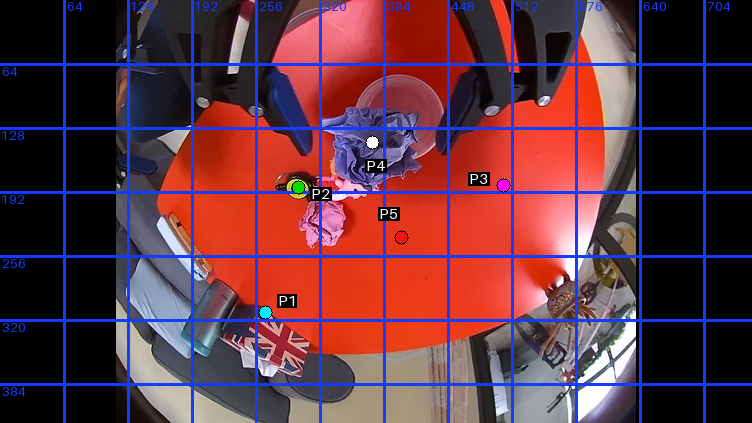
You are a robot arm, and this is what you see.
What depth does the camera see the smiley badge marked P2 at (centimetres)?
16.5 cm.
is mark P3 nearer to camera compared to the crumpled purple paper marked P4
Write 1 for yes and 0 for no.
0
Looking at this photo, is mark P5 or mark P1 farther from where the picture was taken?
I'd go with mark P1.
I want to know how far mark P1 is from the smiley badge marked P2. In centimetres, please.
It's about 30.4 cm.
